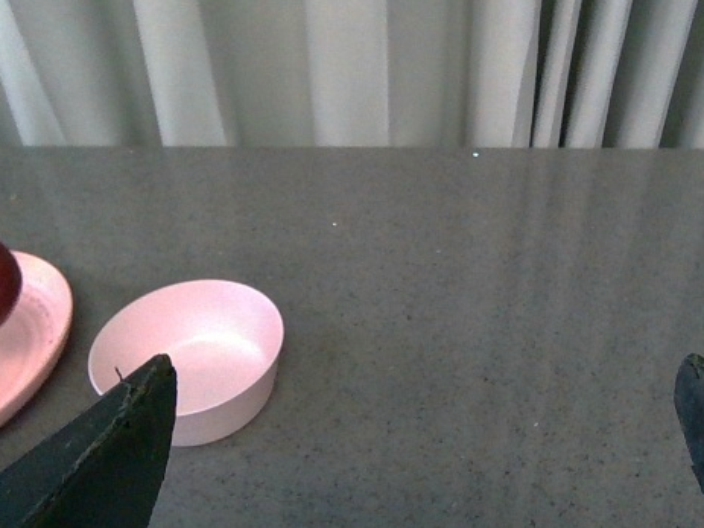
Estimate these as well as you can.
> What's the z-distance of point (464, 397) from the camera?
40.1cm
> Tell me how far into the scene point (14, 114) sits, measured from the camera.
74.7cm
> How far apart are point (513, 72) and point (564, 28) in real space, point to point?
6.7cm
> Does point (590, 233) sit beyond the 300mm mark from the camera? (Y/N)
Y
